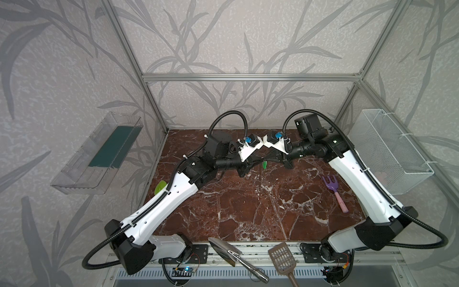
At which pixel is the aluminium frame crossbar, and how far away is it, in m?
(147, 77), 0.950 m
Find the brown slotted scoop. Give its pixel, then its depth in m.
(283, 258), 0.727 m
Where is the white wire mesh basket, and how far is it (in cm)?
(398, 167), 62.3 cm
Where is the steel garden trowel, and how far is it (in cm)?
(231, 254), 73.8 cm
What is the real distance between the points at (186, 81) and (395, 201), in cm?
102.2
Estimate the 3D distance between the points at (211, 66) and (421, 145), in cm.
97.6
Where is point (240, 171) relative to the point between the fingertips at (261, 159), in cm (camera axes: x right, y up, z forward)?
-7.8, -3.6, -6.0
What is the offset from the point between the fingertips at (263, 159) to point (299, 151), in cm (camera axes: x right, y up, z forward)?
10.5, 3.3, -9.0
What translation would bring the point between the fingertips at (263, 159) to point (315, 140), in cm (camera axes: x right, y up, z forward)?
13.5, 6.8, -13.5
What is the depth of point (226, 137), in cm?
51.5
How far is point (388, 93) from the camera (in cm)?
82.0
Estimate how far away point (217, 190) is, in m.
0.947
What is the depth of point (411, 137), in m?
0.693
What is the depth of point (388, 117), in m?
0.767
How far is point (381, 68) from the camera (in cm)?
85.6
